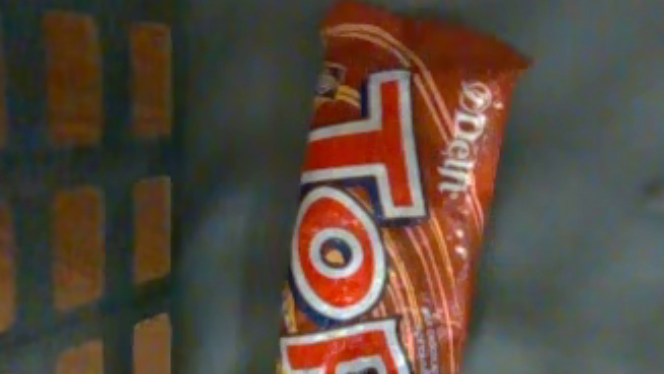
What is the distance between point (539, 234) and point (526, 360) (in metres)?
0.03

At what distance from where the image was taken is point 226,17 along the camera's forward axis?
169 mm

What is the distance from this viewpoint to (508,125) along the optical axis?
151mm

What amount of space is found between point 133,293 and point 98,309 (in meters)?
0.01

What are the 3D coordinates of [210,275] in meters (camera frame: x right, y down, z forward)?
(-0.033, 0.024, 0.181)

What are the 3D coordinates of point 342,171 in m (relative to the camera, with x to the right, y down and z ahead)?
(0.002, -0.003, 0.151)

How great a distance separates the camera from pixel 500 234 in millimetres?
156

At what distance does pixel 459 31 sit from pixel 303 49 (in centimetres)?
3.9

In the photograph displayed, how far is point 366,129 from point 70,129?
62 mm

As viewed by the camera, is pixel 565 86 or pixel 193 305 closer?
pixel 565 86

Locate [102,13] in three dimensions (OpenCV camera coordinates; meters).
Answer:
(-0.049, -0.037, 0.145)

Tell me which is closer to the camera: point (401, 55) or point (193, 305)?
point (401, 55)

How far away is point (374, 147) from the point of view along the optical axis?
147mm

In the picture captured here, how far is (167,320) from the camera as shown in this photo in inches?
6.84

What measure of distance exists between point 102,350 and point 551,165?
11.3 centimetres

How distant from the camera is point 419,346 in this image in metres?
0.15

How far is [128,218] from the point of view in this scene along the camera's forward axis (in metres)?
0.16

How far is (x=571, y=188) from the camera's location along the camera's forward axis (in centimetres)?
14.8

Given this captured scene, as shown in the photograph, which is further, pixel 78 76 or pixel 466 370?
pixel 466 370

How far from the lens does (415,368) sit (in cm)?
15.5

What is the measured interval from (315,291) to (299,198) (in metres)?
0.03
